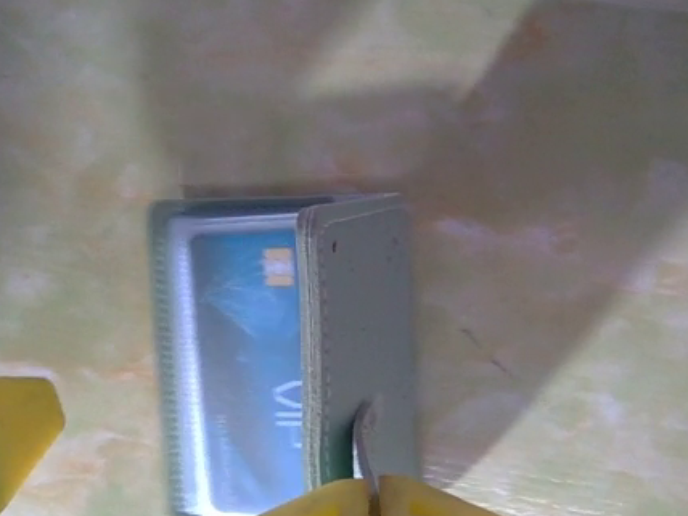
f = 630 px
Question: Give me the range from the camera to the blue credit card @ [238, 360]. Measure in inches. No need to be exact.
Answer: Depth: 7 in.

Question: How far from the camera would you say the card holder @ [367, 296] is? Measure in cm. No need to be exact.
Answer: Its depth is about 14 cm.

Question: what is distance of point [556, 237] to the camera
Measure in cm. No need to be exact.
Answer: About 18 cm.

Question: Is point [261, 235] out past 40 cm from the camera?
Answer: no

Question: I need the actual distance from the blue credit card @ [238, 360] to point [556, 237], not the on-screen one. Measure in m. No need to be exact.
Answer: I get 0.10 m.

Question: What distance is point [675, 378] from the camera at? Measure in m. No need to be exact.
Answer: 0.18 m from the camera.

